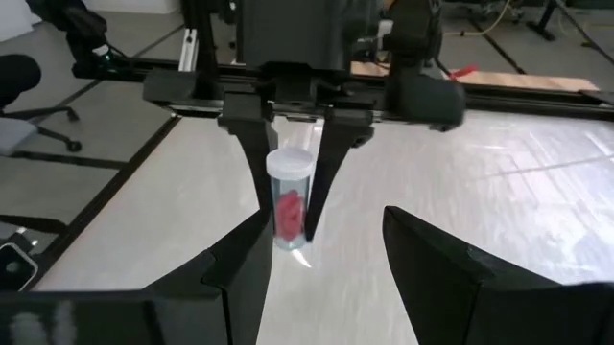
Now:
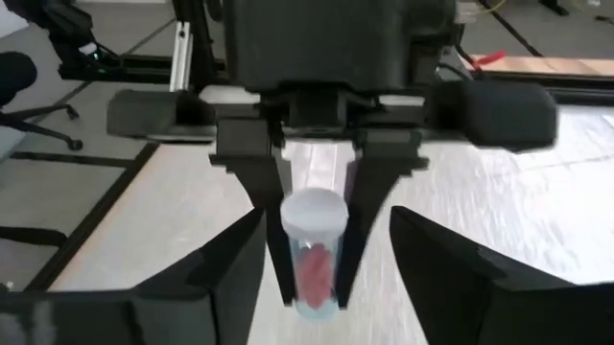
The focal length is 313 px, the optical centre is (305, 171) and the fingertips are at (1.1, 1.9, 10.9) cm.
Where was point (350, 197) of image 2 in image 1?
[318, 155]
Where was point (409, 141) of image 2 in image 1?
[364, 117]
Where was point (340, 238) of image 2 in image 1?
[309, 182]
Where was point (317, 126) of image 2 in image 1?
[295, 100]
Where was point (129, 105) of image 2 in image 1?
[161, 79]
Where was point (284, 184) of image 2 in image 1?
[271, 144]
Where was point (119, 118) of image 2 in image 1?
[152, 88]
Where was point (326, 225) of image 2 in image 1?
[299, 168]
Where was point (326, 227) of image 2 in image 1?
[299, 170]
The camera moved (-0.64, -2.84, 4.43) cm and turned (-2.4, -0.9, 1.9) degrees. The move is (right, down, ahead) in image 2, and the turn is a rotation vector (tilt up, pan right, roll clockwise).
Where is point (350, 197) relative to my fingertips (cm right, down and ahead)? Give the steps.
In image 1: (318, 155)
Lens distortion: small
Without the rotation = (318, 155) rotated by (2.4, 0.9, -1.9) degrees = (322, 141)
Shift in y = 141 − 197 = -56 px
Pixels from centre = 141 − 171 = -30 px
Depth = (focal length × move down − pixels from centre × move ahead) ÷ shift = (313 × (-2.84) − (-30) × 4.43) ÷ (-56) = (-888.92 − (-132.9)) ÷ (-56) = -756.02 ÷ (-56) = 13.5 cm
Right of the camera = (x − centre x) × depth ÷ focal length = (350 − 305) × 13.5 ÷ 313 = 1.9 cm
Down from the camera = (y − centre y) × depth ÷ focal length = (197 − 171) × 13.5 ÷ 313 = 1.1 cm
Offset = (right, down, depth) − fingertips = (1.9, 1.1, 13.5) − (1.1, 1.9, 10.9) = (0.8, -0.8, 2.6) cm
Would closing now pinch that exact spot? no
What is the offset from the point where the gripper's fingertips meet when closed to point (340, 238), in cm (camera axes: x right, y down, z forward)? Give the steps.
In image 1: (309, 182)
Lens distortion: small
Without the rotation = (309, 182) rotated by (2.4, 0.9, -1.9) degrees = (314, 169)
Shift in y = 169 − 238 = -69 px
Pixels from centre = 169 − 171 = -2 px
Depth = (focal length × move down − pixels from centre × move ahead) ÷ shift = (313 × (-2.84) − (-2) × 4.43) ÷ (-69) = (-888.92 − (-8.86)) ÷ (-69) = -880.06 ÷ (-69) = 12.8 cm
Right of the camera = (x − centre x) × depth ÷ focal length = (340 − 305) × 12.8 ÷ 313 = 1.4 cm
Down from the camera = (y − centre y) × depth ÷ focal length = (238 − 171) × 12.8 ÷ 313 = 2.7 cm
Offset = (right, down, depth) − fingertips = (1.4, 2.7, 12.8) − (1.1, 1.9, 10.9) = (0.3, 0.8, 1.9) cm
Would closing now pinch that exact spot? maybe
